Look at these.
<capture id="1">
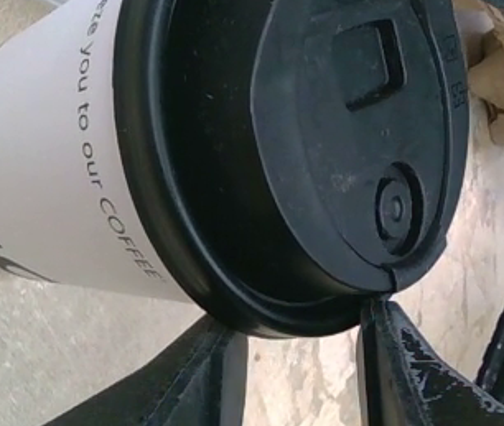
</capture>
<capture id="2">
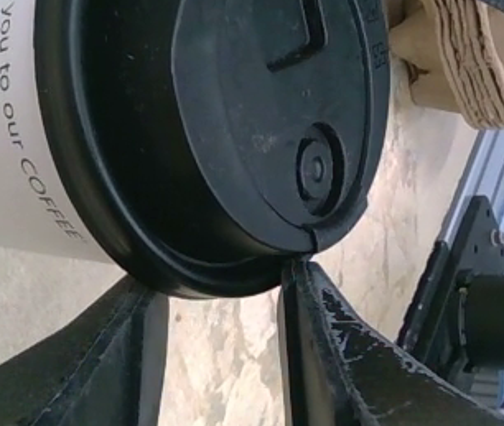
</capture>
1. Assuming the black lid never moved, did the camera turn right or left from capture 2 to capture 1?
left
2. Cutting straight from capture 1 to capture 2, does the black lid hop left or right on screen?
left
